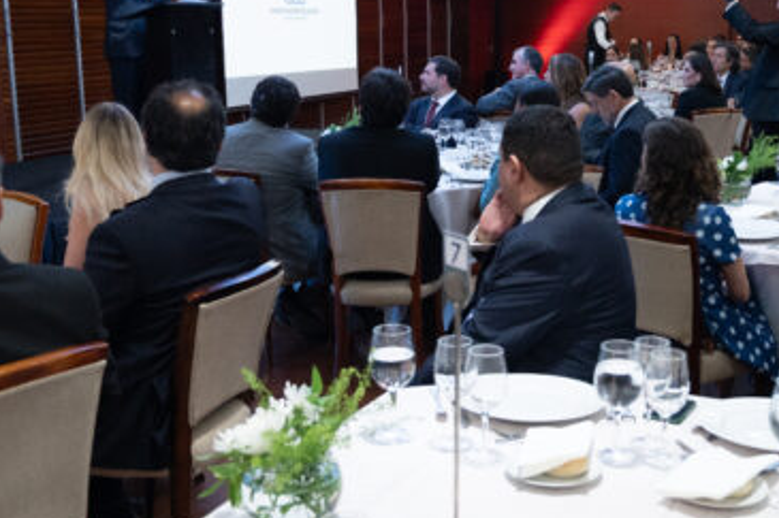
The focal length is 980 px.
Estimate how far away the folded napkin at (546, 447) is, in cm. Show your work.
Edge pixels: (512, 456), (593, 446)
True size ≈ 13.6 cm
Size in the image = √((593 − 512)² + (456 − 446)²) = 82 px
Distance from the camera = focal length × true size / size in the image = 980 × 13.6 / 82 = 162.5 cm
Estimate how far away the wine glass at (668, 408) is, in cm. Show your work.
Edge pixels: (668, 344), (667, 467)
True size ≈ 20.7 cm
Size in the image = √((668 − 667)² + (467 − 344)²) = 123 px
Distance from the camera = focal length × true size / size in the image = 980 × 20.7 / 123 = 164.9 cm
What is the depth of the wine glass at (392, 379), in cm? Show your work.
Edge pixels: (393, 323), (387, 444)
True size ≈ 22.4 cm
Size in the image = √((393 − 387)² + (444 − 323)²) = 121 px
Distance from the camera = focal length × true size / size in the image = 980 × 22.4 / 121 = 181.4 cm
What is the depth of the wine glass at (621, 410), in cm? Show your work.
Edge pixels: (618, 338), (618, 466)
True size ≈ 21.5 cm
Size in the image = 466 − 338 = 128 px
Distance from the camera = focal length × true size / size in the image = 980 × 21.5 / 128 = 164.6 cm
